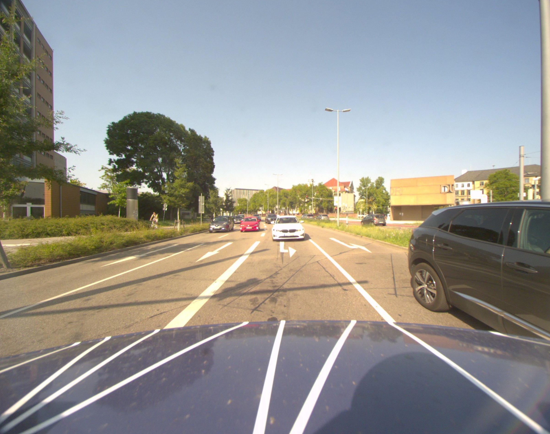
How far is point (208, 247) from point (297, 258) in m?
5.60

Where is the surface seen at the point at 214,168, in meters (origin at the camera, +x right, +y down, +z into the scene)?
(-10.90, -8.94, 39.05)

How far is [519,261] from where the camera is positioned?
222cm

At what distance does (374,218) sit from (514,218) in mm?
23867

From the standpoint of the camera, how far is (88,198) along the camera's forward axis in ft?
96.6

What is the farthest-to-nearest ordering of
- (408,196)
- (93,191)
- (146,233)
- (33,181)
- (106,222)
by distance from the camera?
1. (408,196)
2. (93,191)
3. (106,222)
4. (146,233)
5. (33,181)

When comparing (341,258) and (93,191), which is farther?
(93,191)

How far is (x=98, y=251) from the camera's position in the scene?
9.58m

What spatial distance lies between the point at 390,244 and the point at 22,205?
104 feet

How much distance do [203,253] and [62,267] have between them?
14.9 feet

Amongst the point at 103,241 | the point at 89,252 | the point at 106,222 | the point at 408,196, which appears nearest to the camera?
the point at 89,252

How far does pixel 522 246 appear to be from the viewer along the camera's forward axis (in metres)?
2.12

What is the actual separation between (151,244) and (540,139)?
16430 mm

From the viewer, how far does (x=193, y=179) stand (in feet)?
121

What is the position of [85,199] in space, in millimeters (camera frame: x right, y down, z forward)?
(-24794, -2302, 28662)

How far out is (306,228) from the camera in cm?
2319

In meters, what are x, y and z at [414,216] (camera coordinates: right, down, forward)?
(26.32, -0.17, 37.98)

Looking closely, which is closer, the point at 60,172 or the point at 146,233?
the point at 60,172

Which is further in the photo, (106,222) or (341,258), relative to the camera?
(106,222)

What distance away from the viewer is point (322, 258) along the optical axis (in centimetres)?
754

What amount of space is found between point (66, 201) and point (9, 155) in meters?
22.2

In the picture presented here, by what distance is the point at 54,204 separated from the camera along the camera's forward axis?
69.3 ft

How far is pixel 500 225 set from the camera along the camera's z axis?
2.18 meters
